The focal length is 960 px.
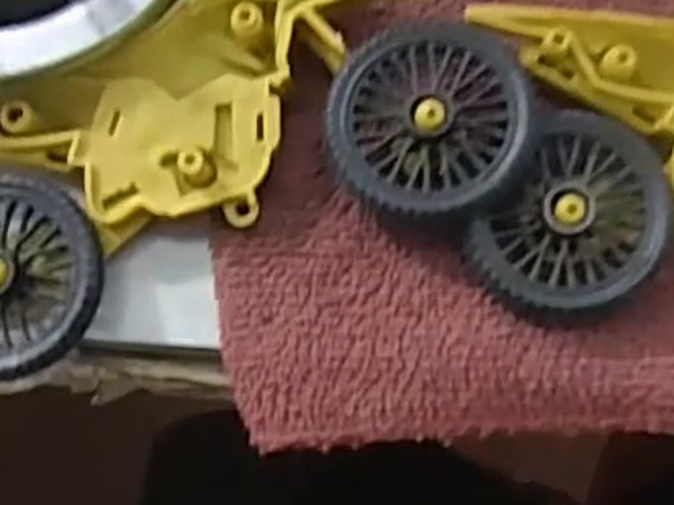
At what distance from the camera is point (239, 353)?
0.178m

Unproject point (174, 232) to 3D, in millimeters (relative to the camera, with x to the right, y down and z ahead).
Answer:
(-32, -4, 187)

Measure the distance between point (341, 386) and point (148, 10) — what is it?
7.9 cm

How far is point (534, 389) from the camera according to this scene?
17.6 centimetres

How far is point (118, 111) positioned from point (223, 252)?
0.034 meters

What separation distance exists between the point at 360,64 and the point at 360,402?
0.207 ft

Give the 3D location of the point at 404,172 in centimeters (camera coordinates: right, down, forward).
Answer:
(1.2, -1.5, 17.5)

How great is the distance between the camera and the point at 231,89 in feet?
0.604

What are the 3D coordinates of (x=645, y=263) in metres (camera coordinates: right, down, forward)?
(0.055, 0.002, 0.172)

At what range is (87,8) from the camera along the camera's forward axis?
0.181 m

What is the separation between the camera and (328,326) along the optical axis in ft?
0.582

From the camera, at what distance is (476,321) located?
0.579 feet

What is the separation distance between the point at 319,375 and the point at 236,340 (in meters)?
0.017

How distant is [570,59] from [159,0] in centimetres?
7.8

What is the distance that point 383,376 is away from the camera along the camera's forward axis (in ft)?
0.579

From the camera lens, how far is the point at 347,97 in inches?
7.07

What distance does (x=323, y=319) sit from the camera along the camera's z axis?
0.583ft

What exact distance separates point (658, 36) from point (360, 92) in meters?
0.058
